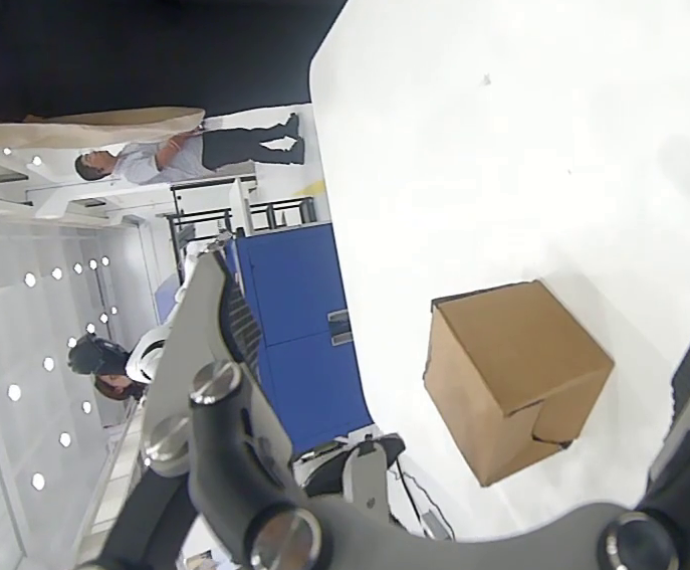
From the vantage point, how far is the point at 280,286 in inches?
57.28

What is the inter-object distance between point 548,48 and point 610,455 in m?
0.251

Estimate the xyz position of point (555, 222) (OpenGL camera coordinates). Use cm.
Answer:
(13.4, 3.8, -27.9)

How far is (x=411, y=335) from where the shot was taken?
1.813 feet

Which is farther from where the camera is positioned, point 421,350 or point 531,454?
point 421,350

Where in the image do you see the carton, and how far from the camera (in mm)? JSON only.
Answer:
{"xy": [513, 373], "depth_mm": 257}

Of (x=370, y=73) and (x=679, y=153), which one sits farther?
(x=370, y=73)

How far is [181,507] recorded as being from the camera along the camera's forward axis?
0.088 m

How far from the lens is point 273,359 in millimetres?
1459

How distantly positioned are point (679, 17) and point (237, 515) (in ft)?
0.773

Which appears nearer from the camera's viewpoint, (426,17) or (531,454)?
(531,454)

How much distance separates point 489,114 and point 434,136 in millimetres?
89

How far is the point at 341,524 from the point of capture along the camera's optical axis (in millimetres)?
65

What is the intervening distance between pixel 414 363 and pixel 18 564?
625.0 cm

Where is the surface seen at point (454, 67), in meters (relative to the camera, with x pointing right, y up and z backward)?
(0.087, 0.169, -0.348)

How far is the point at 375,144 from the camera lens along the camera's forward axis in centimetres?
54.3

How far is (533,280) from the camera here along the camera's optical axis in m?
0.306

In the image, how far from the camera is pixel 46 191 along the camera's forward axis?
604.0cm
